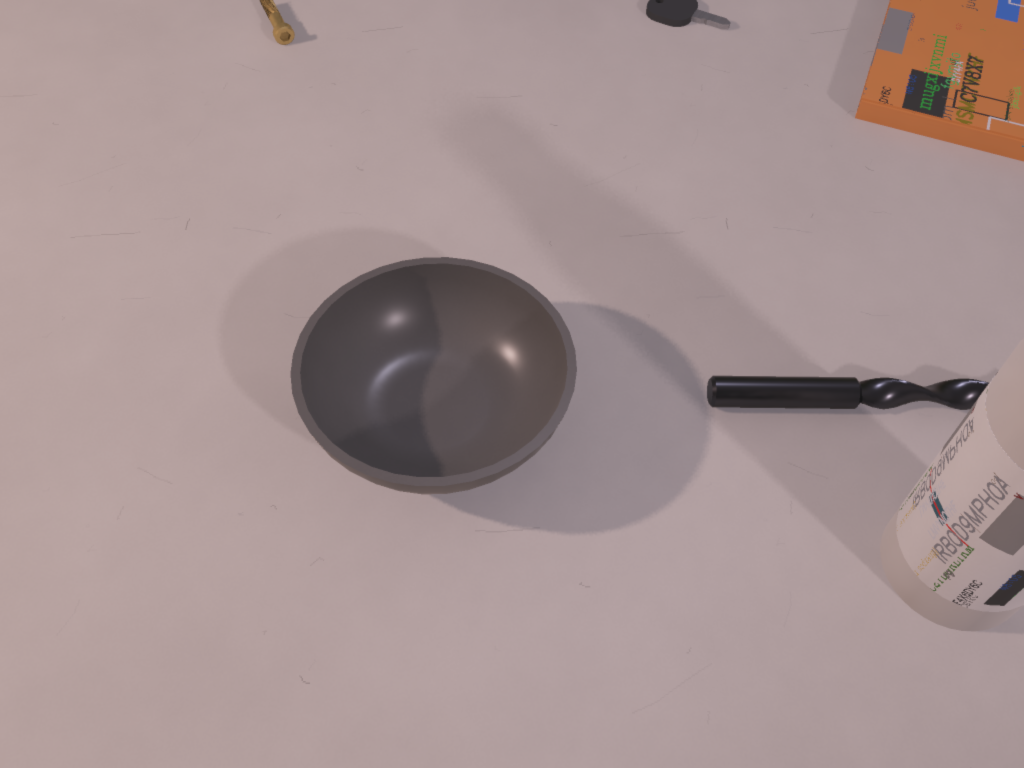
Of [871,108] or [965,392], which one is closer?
[965,392]

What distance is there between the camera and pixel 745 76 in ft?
1.425

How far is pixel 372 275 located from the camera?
0.322 m

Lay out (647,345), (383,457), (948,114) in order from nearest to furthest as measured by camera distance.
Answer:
1. (383,457)
2. (647,345)
3. (948,114)

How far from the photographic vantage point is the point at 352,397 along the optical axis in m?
0.319

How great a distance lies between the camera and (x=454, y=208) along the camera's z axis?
382 mm

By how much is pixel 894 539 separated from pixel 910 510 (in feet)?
0.047

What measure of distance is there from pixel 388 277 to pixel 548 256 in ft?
0.235

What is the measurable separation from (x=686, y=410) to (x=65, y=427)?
0.209 metres

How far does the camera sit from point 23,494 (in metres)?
0.304

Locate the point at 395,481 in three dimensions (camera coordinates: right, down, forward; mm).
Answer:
(-34, 28, 276)

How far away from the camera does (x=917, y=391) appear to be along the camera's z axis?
0.322m

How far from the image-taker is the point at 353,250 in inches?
14.47

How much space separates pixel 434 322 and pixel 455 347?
0.038 feet

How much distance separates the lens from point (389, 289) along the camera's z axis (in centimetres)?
32.8

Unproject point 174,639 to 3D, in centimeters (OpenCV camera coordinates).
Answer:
(-9.8, 7.4, 27.7)

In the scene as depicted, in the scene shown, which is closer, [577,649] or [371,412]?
[577,649]
